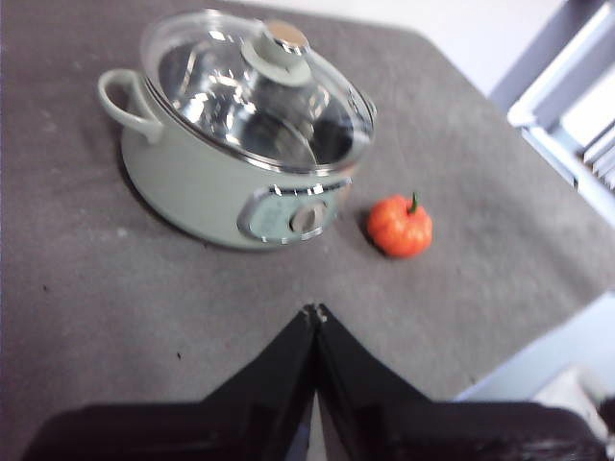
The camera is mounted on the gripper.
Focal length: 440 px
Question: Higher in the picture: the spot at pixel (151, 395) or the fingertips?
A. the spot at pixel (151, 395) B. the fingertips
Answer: B

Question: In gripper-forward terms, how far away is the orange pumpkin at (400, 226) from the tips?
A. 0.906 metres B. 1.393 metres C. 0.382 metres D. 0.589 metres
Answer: C

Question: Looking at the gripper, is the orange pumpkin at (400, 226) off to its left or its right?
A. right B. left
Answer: A

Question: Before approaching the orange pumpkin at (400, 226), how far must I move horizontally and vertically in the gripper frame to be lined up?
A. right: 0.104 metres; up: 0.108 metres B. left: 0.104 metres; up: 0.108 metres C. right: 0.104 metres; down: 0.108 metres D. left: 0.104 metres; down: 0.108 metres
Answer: C

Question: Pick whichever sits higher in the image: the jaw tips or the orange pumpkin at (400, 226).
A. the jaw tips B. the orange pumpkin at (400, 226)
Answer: B

